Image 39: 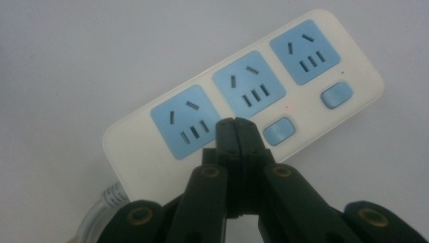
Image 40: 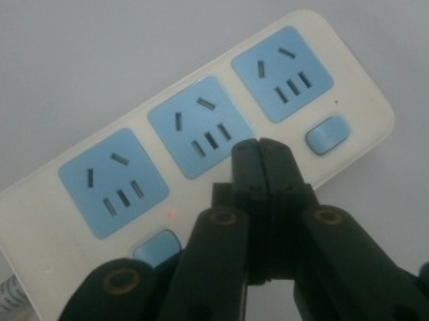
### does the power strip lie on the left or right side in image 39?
Right

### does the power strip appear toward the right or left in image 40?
Left

